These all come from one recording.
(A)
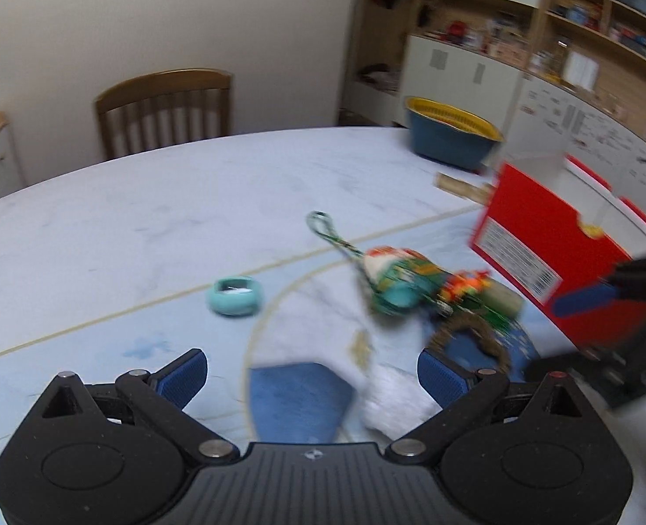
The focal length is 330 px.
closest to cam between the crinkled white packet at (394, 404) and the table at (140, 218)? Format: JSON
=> {"answer": "crinkled white packet"}
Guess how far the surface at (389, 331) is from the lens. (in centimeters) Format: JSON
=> {"answer_cm": 24.7}
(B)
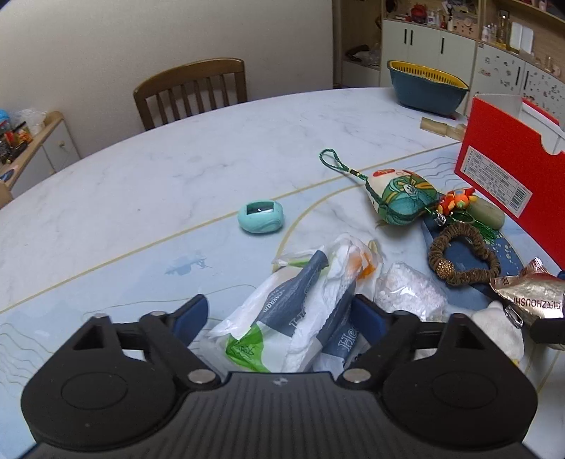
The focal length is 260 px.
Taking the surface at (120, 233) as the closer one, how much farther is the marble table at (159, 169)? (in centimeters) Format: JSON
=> {"answer_cm": 8.0}
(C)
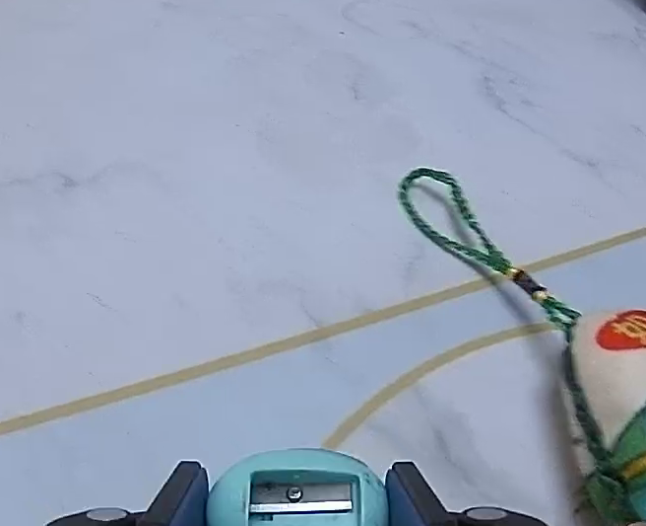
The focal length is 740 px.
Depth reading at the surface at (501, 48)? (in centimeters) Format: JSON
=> {"answer_cm": 36.2}
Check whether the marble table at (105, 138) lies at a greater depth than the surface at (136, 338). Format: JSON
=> {"answer": true}
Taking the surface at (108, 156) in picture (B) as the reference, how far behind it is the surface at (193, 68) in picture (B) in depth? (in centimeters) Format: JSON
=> {"answer_cm": 46.0}
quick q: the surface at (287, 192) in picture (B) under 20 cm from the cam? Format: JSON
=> {"answer": false}
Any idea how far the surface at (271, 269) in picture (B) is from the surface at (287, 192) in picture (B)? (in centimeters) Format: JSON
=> {"answer_cm": 9.6}
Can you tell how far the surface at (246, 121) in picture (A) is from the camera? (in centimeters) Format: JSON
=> {"answer_cm": 115.6}
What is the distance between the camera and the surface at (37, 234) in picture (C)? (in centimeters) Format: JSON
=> {"answer_cm": 22.6}
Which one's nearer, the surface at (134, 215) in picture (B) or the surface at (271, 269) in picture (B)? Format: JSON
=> {"answer": "surface at (271, 269) in picture (B)"}
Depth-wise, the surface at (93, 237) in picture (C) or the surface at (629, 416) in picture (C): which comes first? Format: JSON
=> {"answer": "surface at (629, 416) in picture (C)"}
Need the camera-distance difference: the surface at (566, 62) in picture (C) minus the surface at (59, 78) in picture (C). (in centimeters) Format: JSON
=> {"answer_cm": 7.3}
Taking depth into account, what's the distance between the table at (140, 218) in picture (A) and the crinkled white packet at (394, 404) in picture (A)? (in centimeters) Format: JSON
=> {"answer_cm": 30.3}
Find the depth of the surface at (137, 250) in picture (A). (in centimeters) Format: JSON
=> {"answer_cm": 27.7}
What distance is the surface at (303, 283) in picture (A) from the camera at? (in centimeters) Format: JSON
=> {"answer_cm": 27.4}
